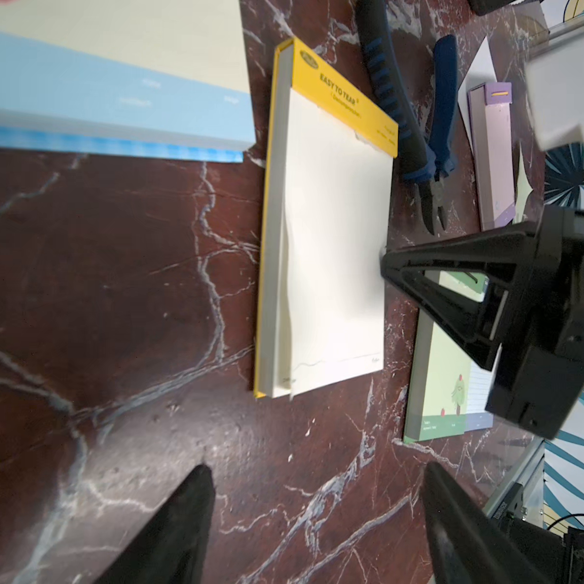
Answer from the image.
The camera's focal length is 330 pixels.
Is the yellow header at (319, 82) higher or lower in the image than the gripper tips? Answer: higher
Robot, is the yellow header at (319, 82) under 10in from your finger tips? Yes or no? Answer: yes
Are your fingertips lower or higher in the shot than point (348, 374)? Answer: lower
